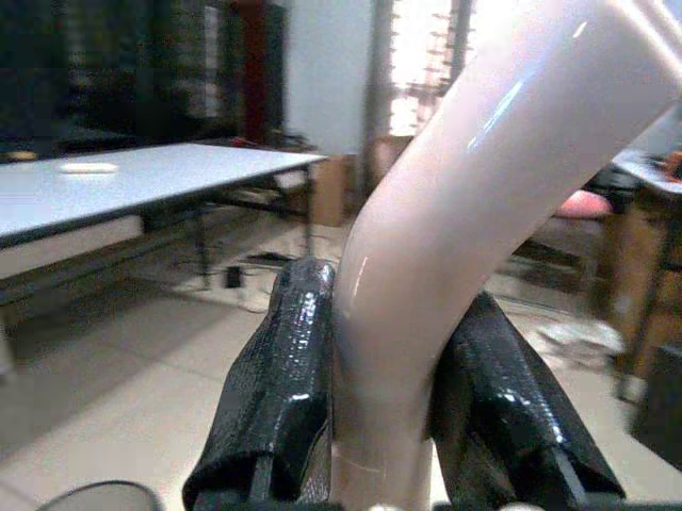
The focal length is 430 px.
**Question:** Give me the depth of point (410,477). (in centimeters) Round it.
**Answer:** approx. 8 cm

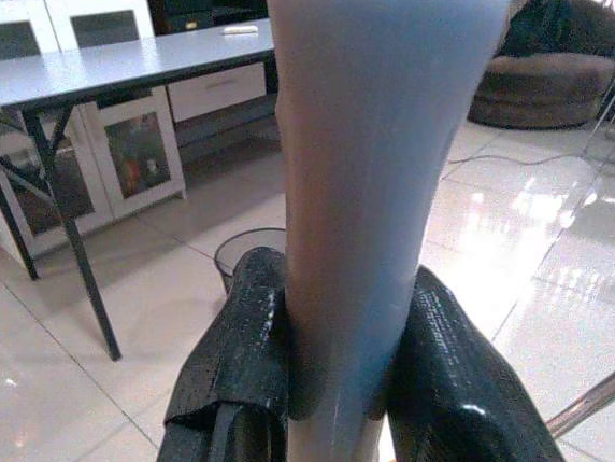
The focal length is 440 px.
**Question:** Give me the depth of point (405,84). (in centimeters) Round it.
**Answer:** approx. 7 cm

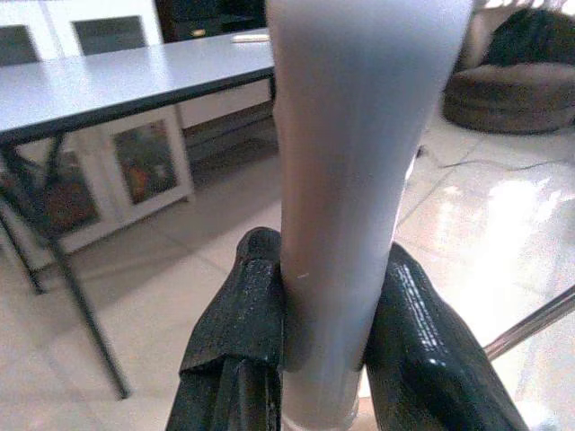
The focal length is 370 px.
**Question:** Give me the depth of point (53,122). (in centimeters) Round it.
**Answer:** approx. 56 cm

